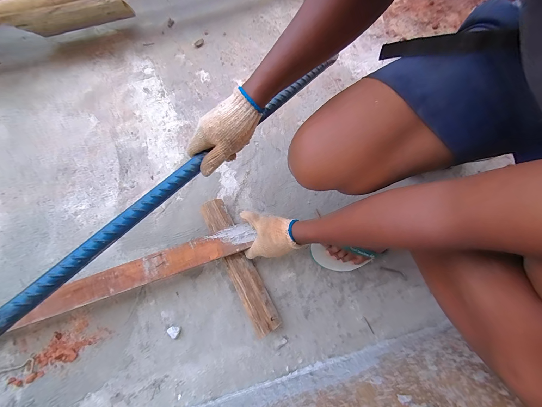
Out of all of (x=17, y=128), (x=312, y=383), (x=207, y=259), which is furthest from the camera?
(x=17, y=128)

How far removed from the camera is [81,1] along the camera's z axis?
644 millimetres

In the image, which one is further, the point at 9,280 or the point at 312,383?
the point at 9,280

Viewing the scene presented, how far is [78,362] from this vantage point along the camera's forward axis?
1.836ft

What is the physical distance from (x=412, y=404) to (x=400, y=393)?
0.092ft

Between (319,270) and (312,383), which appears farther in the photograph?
(319,270)

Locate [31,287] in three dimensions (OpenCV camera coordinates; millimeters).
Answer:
(-303, 106, 307)

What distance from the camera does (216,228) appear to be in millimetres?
592

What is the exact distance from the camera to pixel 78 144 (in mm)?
702

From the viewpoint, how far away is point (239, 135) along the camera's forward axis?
1.227 ft

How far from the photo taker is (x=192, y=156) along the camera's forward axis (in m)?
0.405

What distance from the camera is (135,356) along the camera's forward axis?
22.24 inches

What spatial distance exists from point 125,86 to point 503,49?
88.5 centimetres

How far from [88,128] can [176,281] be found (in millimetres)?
527

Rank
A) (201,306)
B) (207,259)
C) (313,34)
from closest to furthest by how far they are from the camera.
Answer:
(313,34) → (207,259) → (201,306)

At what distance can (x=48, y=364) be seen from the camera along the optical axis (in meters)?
0.558

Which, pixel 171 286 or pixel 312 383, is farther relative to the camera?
pixel 171 286

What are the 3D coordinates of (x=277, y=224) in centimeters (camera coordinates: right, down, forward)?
(1.3, 4.5, 51.1)

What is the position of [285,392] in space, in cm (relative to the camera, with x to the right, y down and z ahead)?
(2.7, 34.0, 43.7)

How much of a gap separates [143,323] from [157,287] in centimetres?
8.5

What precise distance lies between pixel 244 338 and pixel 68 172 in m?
0.652

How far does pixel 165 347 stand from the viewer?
0.569m

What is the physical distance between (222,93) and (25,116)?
0.590 metres
